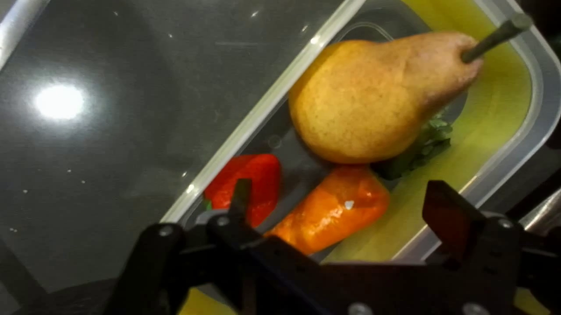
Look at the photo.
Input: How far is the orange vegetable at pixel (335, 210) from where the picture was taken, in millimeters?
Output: Close to 185 millimeters.
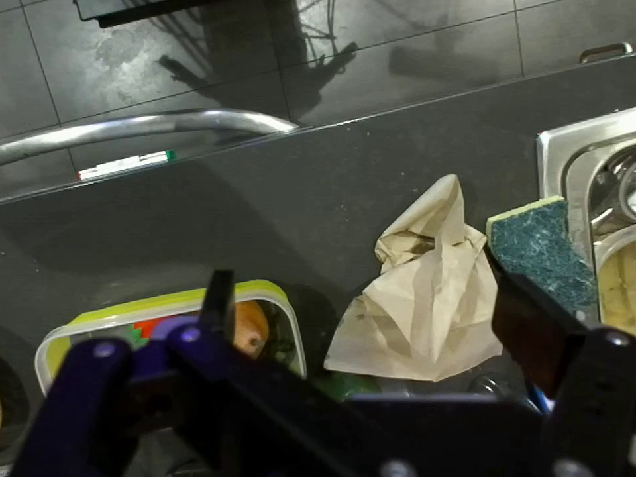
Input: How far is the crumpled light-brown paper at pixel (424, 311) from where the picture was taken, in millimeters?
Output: Close to 421 millimeters.
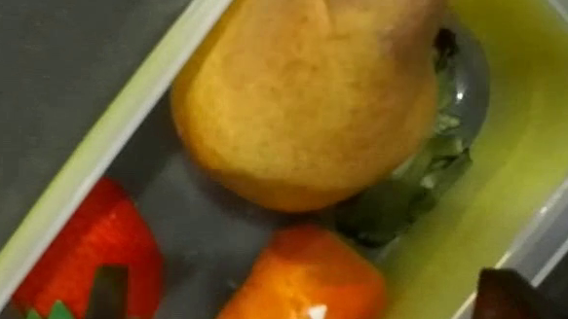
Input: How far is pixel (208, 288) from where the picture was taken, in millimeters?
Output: Close to 242 millimeters.
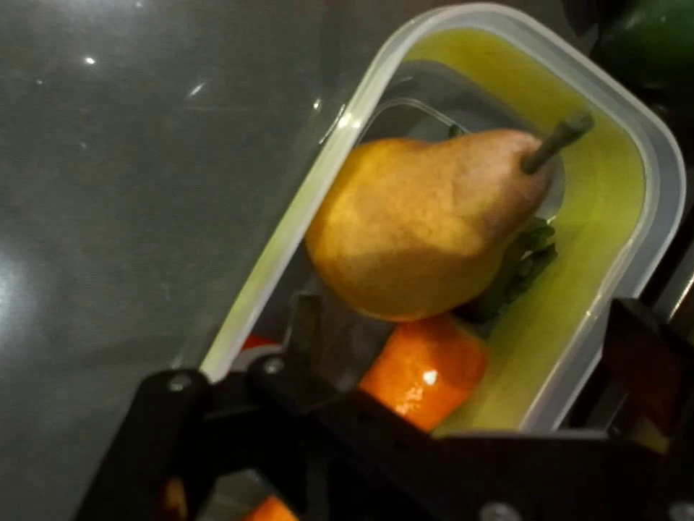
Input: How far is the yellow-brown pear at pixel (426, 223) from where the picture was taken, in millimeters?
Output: Close to 158 millimeters.
